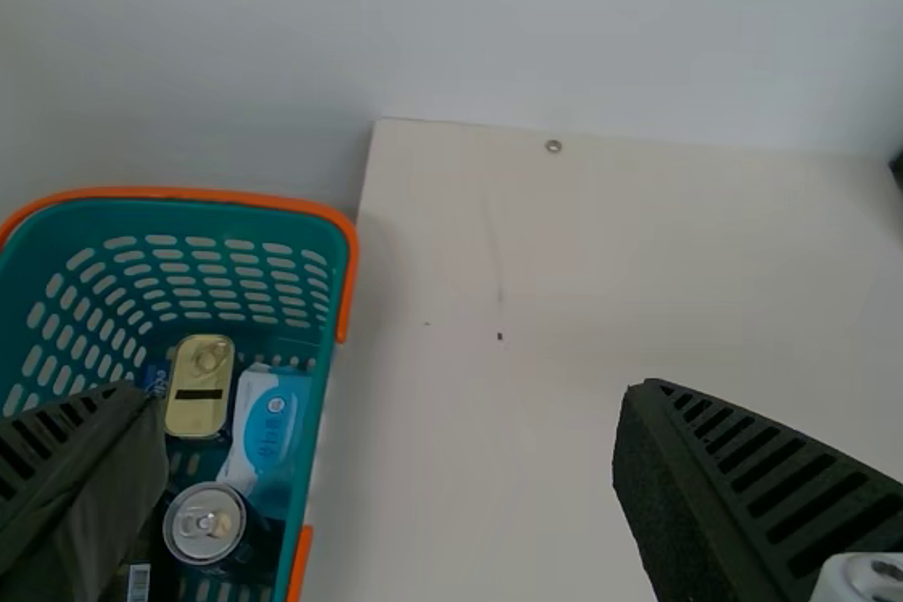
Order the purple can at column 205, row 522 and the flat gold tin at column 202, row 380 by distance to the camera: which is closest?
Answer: The purple can
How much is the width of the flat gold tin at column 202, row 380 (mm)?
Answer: 55 millimeters
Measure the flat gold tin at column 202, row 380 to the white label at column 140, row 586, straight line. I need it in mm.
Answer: 181 millimeters
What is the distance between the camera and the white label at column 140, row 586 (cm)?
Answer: 47.5 centimeters
